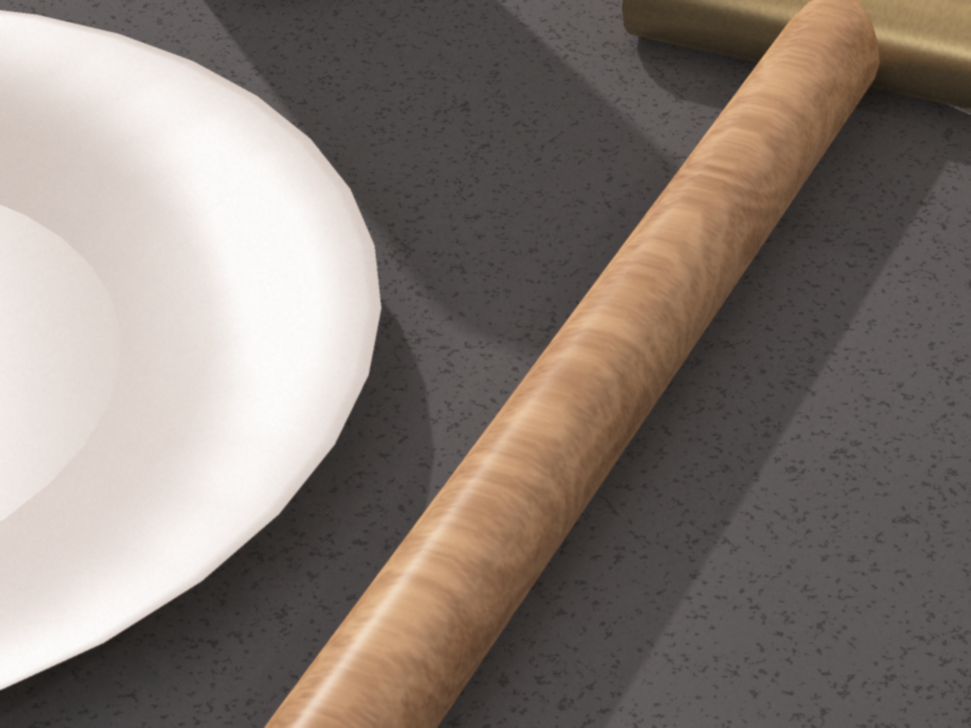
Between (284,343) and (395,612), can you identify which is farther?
(284,343)

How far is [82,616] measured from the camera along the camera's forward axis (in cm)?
51.4

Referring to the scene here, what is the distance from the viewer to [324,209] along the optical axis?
24.37 inches

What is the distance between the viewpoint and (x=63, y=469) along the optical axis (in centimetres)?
56.9

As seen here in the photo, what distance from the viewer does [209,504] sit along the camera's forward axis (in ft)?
1.776

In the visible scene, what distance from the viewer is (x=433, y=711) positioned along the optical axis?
495 millimetres

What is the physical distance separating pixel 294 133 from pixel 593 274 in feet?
0.253

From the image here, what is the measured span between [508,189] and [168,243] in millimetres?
84

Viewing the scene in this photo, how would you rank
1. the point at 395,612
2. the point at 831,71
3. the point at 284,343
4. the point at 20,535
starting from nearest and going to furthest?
1. the point at 395,612
2. the point at 20,535
3. the point at 284,343
4. the point at 831,71

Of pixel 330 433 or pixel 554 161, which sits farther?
pixel 554 161

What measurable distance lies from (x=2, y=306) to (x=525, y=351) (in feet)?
0.381

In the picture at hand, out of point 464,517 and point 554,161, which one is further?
point 554,161

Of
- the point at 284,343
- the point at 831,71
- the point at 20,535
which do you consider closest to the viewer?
the point at 20,535

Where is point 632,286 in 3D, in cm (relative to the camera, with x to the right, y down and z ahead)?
(3.0, -1.6, 58.0)

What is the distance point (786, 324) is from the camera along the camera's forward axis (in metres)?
0.612

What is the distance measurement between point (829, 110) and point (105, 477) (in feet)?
0.644

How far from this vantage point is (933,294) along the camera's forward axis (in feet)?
2.037

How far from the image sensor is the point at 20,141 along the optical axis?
0.659 metres

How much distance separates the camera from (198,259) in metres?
0.618

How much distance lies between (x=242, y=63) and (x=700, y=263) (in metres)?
0.165

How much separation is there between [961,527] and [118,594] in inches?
6.63

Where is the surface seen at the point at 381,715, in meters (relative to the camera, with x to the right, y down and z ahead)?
(-0.018, 0.061, 0.483)

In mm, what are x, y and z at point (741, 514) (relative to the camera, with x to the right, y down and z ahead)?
(51, 30, 561)
